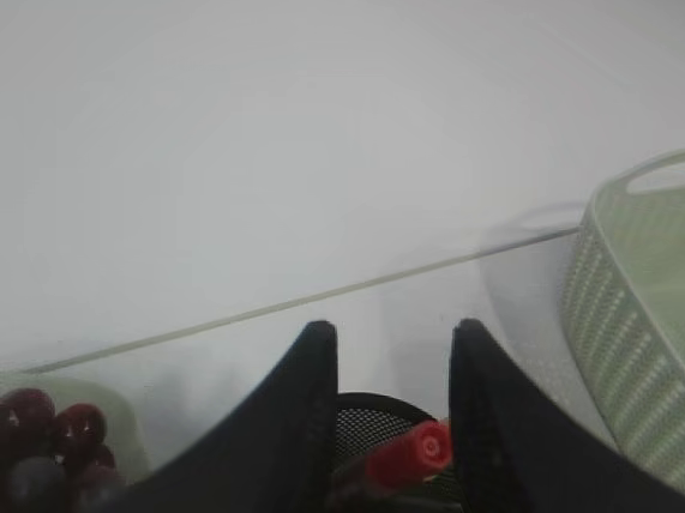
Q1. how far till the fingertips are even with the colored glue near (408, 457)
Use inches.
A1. Approximately 1.0 in.

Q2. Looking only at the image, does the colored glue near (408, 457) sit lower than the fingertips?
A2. Yes.

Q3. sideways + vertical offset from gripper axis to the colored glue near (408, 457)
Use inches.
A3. Right 0.2 in, down 1.9 in.

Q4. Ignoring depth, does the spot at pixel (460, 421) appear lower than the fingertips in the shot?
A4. Yes.

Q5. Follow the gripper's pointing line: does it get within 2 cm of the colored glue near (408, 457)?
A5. no

